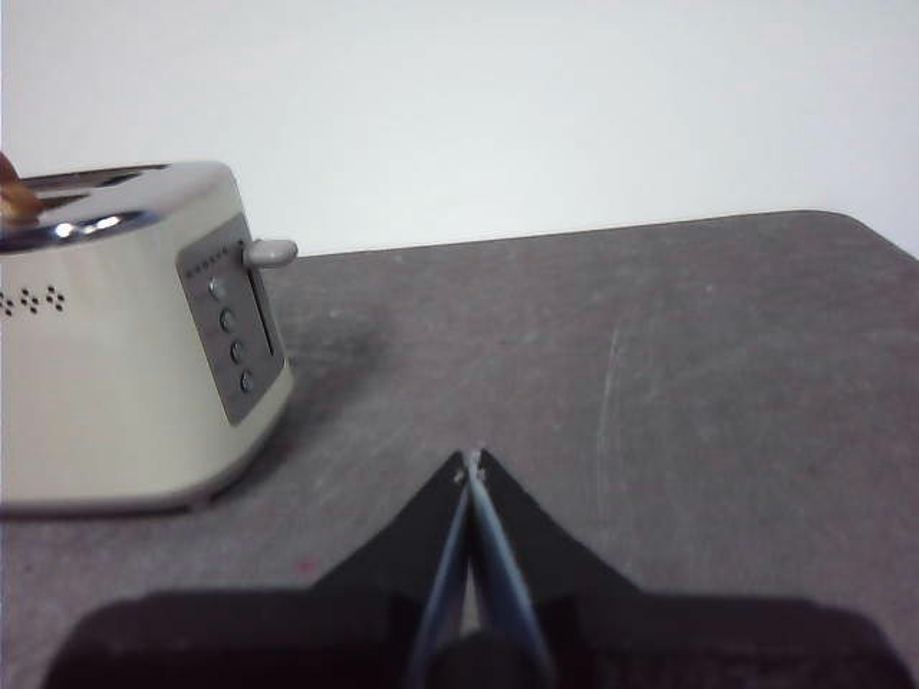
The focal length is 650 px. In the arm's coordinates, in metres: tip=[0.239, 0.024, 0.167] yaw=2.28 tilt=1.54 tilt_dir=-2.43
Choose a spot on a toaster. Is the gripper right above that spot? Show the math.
Toaster: at (129, 359)
Where the gripper would land: below the picture
Error right in the picture ≈ -0.179 m
Error up in the picture ≈ 0.200 m
Picture right, in the arm's axes = (cos(yaw), sin(yaw)) = (cos(2.28), sin(2.28)) = (-0.651, 0.759)
Picture up, in the arm's axes = (-sin(yaw), cos(yaw)) = (-0.759, -0.651)
Move = error right * picture right + error up * picture up = -0.179 * (-0.651, 0.759) + 0.200 * (-0.759, -0.651) = (-0.035, -0.266) m
Goal = tip + move = (0.239, 0.024) + (-0.035, -0.266) = (0.204, -0.242) m
Length of the move = sqrt((-0.035)^2 + (-0.266)^2) = 0.268 m
Lined up (within 0.02 m)? 0.268 >= 0.02, so no
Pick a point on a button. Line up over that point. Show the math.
Button: at (227, 322)
Where the gripper would land: below the picture
Error right in the picture ≈ -0.146 m
Error up in the picture ≈ 0.249 m
Picture right, in the arm's axes = (cos(yaw), sin(yaw)) = (cos(2.28), sin(2.28)) = (-0.651, 0.759)
Picture up, in the arm's axes = (-sin(yaw), cos(yaw)) = (-0.759, -0.651)
Move = error right * picture right + error up * picture up = -0.146 * (-0.651, 0.759) + 0.249 * (-0.759, -0.651) = (-0.094, -0.273) m
Goal = tip + move = (0.239, 0.024) + (-0.094, -0.273) = (0.145, -0.249) m
Length of the move = sqrt((-0.094)^2 + (-0.273)^2) = 0.289 m
Already lined up (within 0.02 m)? 0.289 >= 0.02, so no
